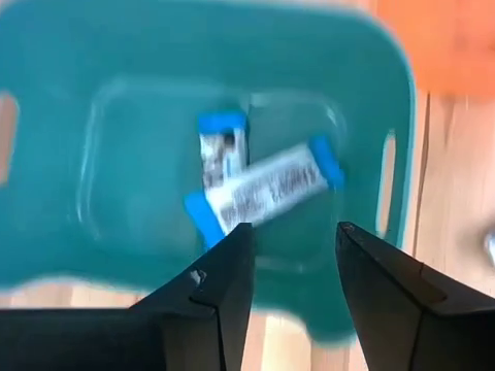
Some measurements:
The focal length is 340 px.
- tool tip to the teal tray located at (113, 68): 18 cm.
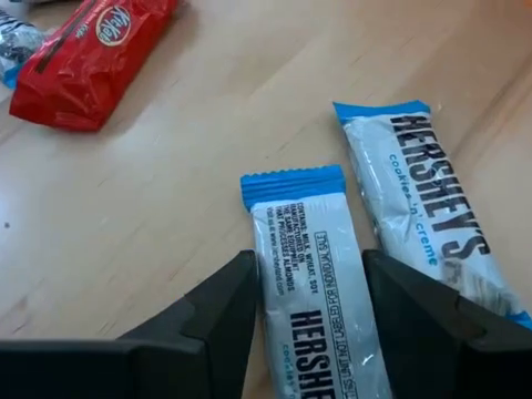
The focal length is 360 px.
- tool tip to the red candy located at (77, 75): 11 cm.
